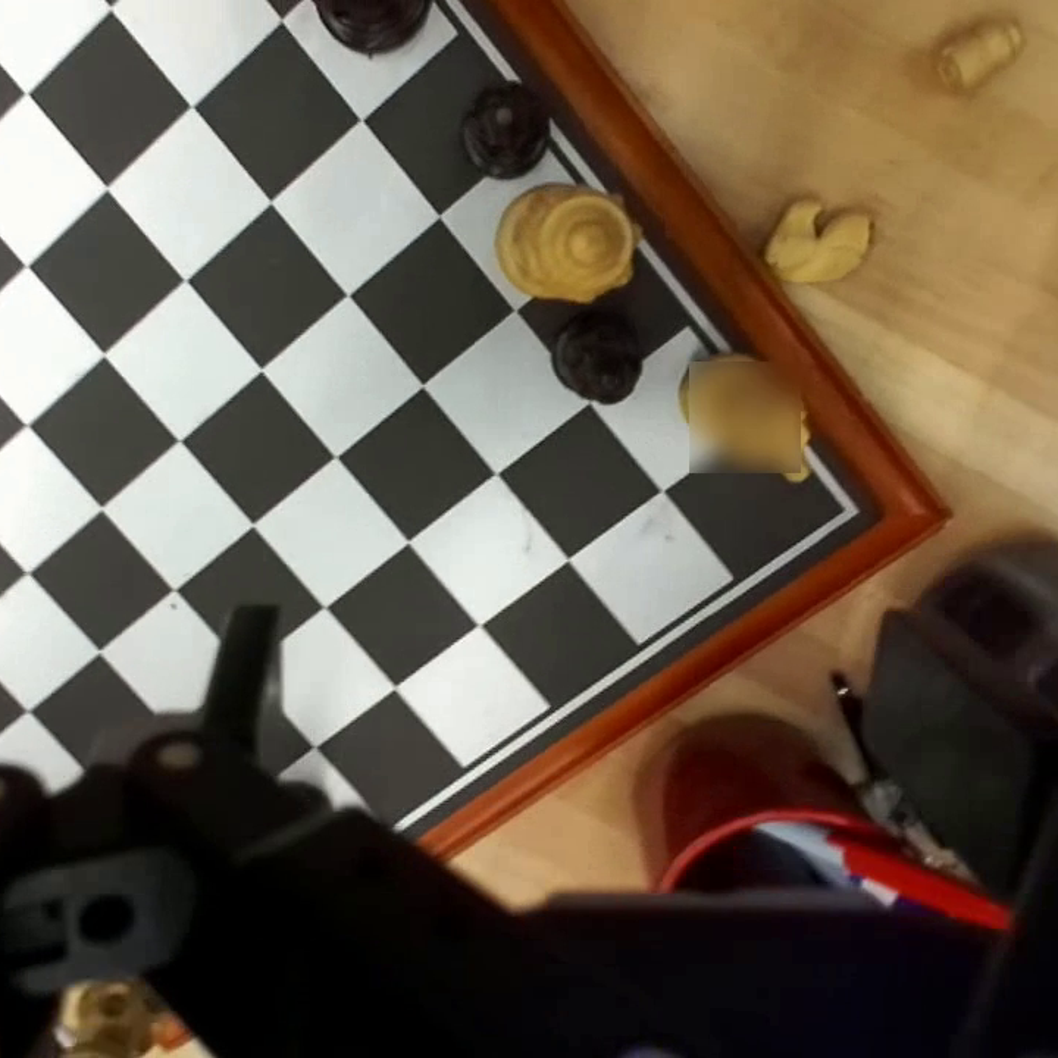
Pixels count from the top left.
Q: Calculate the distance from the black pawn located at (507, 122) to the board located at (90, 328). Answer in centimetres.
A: 15.7 cm
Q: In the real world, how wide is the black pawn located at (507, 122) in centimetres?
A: 2.6 cm
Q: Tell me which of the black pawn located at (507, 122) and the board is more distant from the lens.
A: The board
